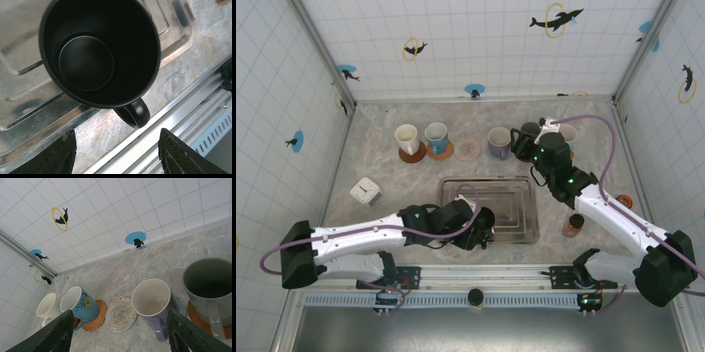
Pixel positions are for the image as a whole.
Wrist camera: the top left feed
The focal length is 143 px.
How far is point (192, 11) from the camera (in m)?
0.241
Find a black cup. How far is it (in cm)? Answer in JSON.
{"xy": [99, 51], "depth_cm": 17.4}
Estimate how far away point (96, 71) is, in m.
0.174
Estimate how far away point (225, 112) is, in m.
0.274
